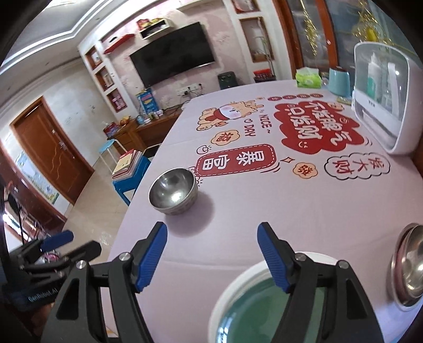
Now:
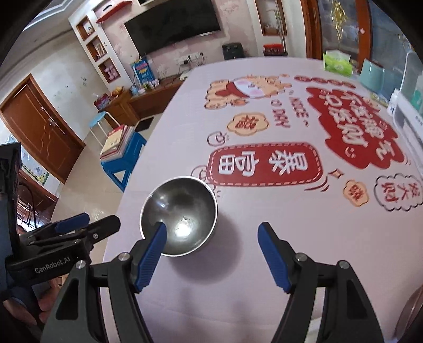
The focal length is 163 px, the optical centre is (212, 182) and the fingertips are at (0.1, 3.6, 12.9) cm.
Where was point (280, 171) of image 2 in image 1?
[244, 164]
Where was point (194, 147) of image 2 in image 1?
[187, 155]
